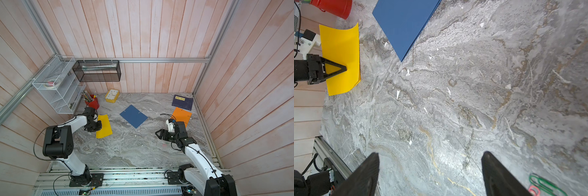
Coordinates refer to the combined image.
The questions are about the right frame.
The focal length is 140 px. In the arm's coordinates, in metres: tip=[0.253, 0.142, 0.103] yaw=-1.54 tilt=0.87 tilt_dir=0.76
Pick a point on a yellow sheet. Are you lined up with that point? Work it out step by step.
Yellow sheet: at (340, 47)
Spot straight below the gripper: (479, 136)
Gap right in the image ≈ -0.400 m
Gap up in the image ≈ 0.192 m
Image right, in the arm's axes = (cos(yaw), sin(yaw)) = (cos(-1.54), sin(-1.54)) = (0.031, -1.000)
Image up, in the arm's axes = (-sin(yaw), cos(yaw)) = (1.000, 0.031)
Move = gap right × image right + gap up × image up = -0.400 × (0.031, -1.000) + 0.192 × (1.000, 0.031) = (0.180, 0.406) m
New position = tip + move = (0.253, 0.142) + (0.180, 0.406) = (0.433, 0.548) m
Length of the move = √(0.180² + 0.406²) = 0.444 m
Lined up (within 0.02 m)? 0.444 ≥ 0.02, so no
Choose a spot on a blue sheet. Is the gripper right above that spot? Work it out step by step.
Blue sheet: at (407, 9)
Spot straight below the gripper: (479, 136)
Gap right in the image ≈ -0.135 m
Gap up in the image ≈ 0.214 m
Image right, in the arm's axes = (cos(yaw), sin(yaw)) = (cos(-1.54), sin(-1.54)) = (0.031, -1.000)
Image up, in the arm's axes = (-sin(yaw), cos(yaw)) = (1.000, 0.031)
Move = gap right × image right + gap up × image up = -0.135 × (0.031, -1.000) + 0.214 × (1.000, 0.031) = (0.210, 0.142) m
New position = tip + move = (0.253, 0.142) + (0.210, 0.142) = (0.463, 0.284) m
Length of the move = √(0.210² + 0.142²) = 0.254 m
Lined up (within 0.02 m)? 0.254 ≥ 0.02, so no
